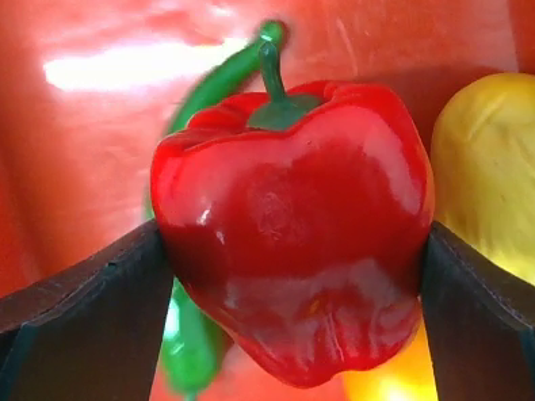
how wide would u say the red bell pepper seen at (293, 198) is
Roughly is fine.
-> 3 inches
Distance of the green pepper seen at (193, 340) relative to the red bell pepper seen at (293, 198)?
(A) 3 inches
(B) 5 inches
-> B
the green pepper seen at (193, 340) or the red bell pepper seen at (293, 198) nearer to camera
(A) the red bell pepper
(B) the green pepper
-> A
